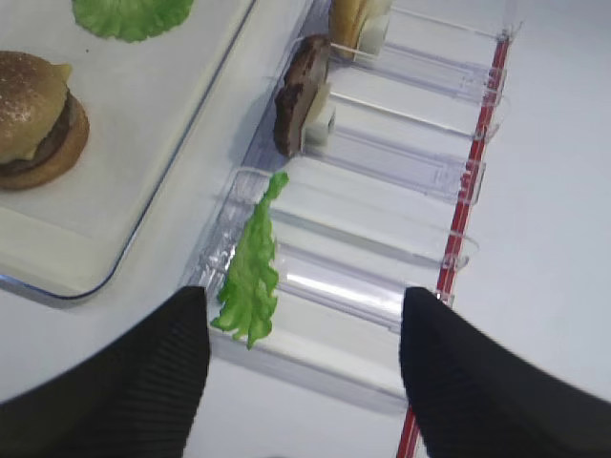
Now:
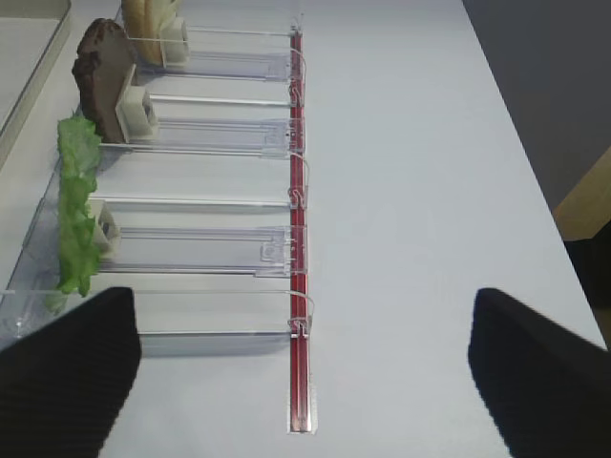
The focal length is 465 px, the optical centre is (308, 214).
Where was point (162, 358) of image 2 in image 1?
[293, 390]
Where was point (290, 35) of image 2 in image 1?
[498, 39]
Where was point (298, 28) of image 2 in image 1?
[510, 34]
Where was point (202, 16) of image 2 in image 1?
out of view
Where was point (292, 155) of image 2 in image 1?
[459, 203]
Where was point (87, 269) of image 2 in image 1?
[256, 332]
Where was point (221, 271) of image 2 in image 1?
[359, 318]
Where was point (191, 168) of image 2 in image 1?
[354, 192]
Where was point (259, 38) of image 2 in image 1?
[461, 35]
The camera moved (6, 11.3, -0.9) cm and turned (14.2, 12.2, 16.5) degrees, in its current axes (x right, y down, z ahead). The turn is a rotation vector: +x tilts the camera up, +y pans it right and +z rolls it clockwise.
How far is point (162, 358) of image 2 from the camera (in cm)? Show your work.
Same point in image 1: (293, 390)
Lens distortion: small
Corrected for the turn = (293, 390) rotated by (-14.2, -12.2, -16.5) degrees = (262, 555)
Parallax in y = 555 − 358 = 197 px
Pixels from centre = 555 − 214 = 341 px
Depth = (focal length × move down − pixels from centre × move ahead) / parallax = (465 × 11.3 − 341 × (-0.9)) / 197 = (5254.5 − (-306.9)) / 197 = 5561.4 / 197 = 28.2 cm
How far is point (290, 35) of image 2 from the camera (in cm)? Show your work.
Same point in image 1: (498, 39)
Lens distortion: small
Corrected for the turn = (498, 39) rotated by (-14.2, -12.2, -16.5) degrees = (348, 138)
Parallax in y = 138 − 35 = 103 px
Pixels from centre = 138 − 214 = -76 px
Depth = (focal length × move down − pixels from centre × move ahead) / parallax = (465 × 11.3 − (-76) × (-0.9)) / 103 = (5254.5 − 68.4) / 103 = 5186.1 / 103 = 50.4 cm
